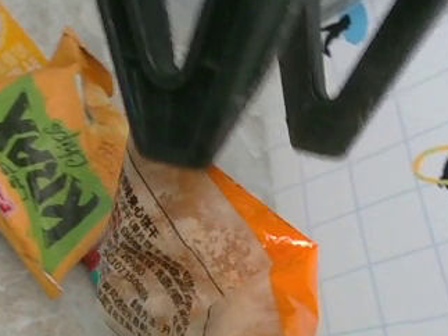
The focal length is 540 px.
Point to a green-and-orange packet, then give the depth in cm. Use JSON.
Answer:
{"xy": [35, 159], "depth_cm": 38.4}

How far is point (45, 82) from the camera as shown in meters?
0.398

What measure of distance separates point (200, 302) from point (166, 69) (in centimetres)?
3.8

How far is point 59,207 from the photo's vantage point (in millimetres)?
384

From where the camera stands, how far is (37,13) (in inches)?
20.86

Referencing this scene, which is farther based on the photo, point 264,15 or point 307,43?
point 307,43

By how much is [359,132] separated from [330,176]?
62.8 centimetres

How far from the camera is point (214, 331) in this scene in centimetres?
7.7

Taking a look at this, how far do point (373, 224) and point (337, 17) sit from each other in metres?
0.343

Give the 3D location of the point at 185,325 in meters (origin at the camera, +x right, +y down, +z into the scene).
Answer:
(-0.007, 0.028, 0.093)

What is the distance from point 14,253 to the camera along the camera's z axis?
39.6cm

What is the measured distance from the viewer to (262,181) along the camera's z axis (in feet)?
2.509

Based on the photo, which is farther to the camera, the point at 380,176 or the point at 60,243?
the point at 380,176

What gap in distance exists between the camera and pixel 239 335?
75 millimetres

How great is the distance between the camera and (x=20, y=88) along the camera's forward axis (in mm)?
388

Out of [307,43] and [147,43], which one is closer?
[147,43]

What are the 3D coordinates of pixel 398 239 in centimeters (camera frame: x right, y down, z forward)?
(21.0, 8.7, 65.4)

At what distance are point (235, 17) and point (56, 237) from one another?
0.331m
